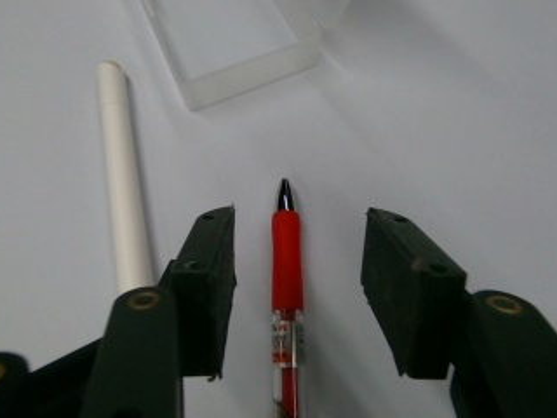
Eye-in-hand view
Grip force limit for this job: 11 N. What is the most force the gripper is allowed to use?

11 N

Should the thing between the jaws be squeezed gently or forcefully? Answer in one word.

Gently

camera to the point at (324, 401) distance pls
Give it in inches. Roughly is fine.

5

Give me the depth of the white stick at pixel (122, 175). Give it in inches. Roughly is fine.

6

Please tell me the depth of the point at (308, 345) as seen from the camera. Give it in inches. Roughly is fine.

6

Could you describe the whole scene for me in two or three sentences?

Two dark gripper jaws are open on either side of a red pen with a clear lower barrel, lying on a plain white surface. To the left lies a slim off-white rod, and part of a clear or frosted plastic tray or box shows at the top.

Based on this photo, what's the distance between the point at (362, 117) and the white stick at pixel (122, 175) (inches)? Roughly is fine.

4

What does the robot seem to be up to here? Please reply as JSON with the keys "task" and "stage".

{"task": "picking up a pen", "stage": "gripper open around the pen, not yet grasping"}

